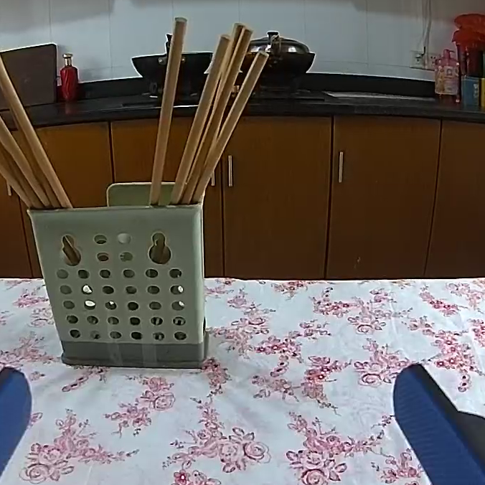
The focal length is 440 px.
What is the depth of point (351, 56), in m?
1.784
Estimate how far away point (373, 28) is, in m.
1.728
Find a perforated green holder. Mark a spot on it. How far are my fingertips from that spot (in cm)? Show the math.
Where the fingertips would meet: at (217, 371), depth ≈ 12.9 cm
Perforated green holder: at (129, 308), depth ≈ 33.7 cm
Forward = object depth − fingertip depth = 33.7 − 12.9 = 20.8 cm
Right of the fingertips ≈ -6.6 cm
Down from the fingertips ≈ 0.8 cm
Distance = √(forward² + right² + down²) = √(20.8² + (-6.6)² + 0.8²) = 21.8 cm
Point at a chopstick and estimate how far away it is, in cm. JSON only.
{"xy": [49, 175], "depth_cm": 28.7}
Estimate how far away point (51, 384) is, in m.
0.332
